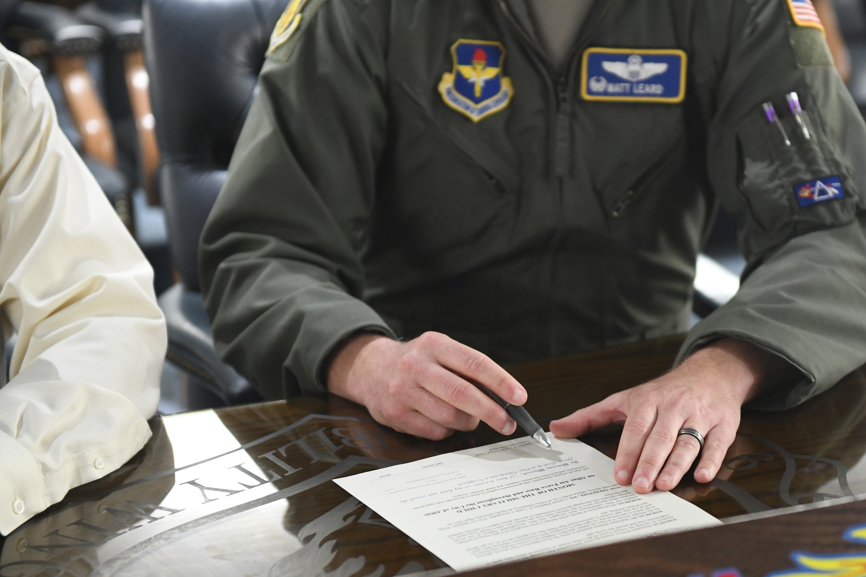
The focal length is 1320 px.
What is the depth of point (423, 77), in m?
1.35
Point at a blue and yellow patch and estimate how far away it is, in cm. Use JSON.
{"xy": [634, 75], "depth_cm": 136.9}
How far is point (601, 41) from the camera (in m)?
1.36
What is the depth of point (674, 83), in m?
1.38
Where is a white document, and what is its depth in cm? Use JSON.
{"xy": [516, 503], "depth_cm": 92.3}
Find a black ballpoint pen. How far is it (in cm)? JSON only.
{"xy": [522, 419], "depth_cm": 102.1}
